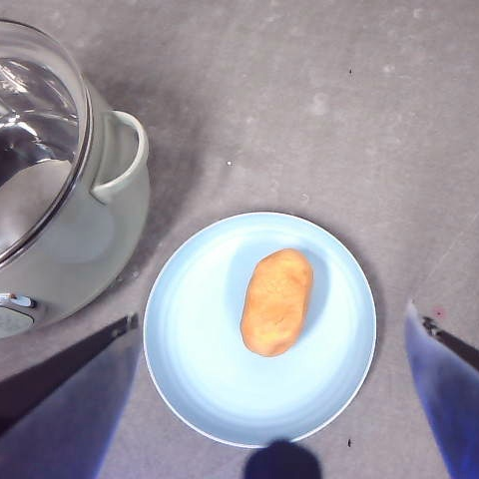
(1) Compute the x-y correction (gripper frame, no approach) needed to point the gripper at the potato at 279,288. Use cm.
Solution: Right by 0.4 centimetres, then down by 9.5 centimetres.
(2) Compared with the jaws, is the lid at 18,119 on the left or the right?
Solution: Left.
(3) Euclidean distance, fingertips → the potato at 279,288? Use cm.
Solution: 22.5 centimetres.
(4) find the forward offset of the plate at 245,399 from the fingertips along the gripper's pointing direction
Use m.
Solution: 0.192 metres.
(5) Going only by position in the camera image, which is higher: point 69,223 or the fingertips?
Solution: Point 69,223.
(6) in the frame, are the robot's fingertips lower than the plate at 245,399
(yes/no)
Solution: No.
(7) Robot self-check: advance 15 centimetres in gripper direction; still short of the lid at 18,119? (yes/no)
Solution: Yes.
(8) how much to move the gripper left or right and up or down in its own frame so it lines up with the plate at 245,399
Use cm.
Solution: Left by 2.5 centimetres, then down by 19.4 centimetres.
